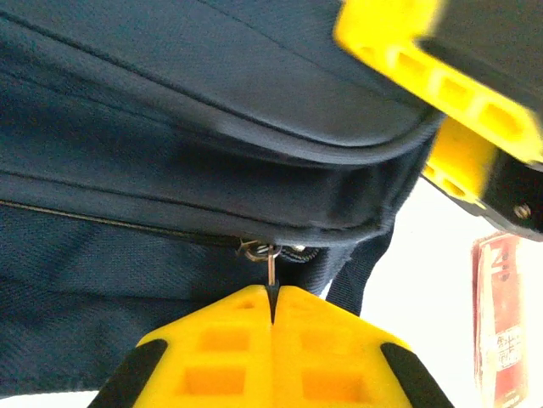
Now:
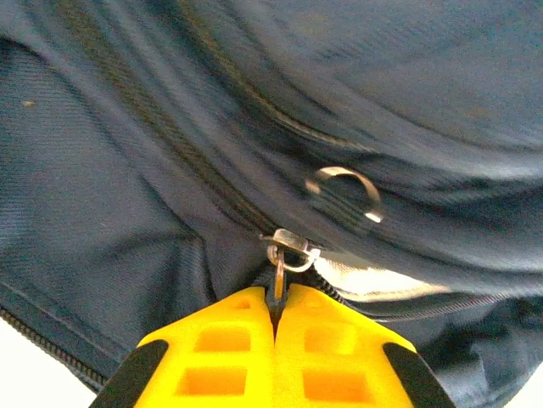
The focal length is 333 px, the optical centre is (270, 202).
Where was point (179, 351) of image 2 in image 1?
on the gripper
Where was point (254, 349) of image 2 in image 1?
on the gripper
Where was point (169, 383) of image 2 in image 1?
on the gripper
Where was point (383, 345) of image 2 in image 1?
on the gripper
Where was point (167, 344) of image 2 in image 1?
on the gripper
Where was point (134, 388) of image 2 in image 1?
on the gripper
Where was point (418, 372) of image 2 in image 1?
on the gripper
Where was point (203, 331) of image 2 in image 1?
on the gripper
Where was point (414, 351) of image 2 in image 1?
on the gripper
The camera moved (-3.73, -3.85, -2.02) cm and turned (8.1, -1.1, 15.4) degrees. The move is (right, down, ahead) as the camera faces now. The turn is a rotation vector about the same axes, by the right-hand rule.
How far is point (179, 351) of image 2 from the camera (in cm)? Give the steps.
In image 1: it moves with the camera, so can't triangulate
Depth by eye ≈ 6.0 cm
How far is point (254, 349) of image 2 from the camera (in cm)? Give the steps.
In image 1: it moves with the camera, so can't triangulate
Depth by eye ≈ 6.1 cm
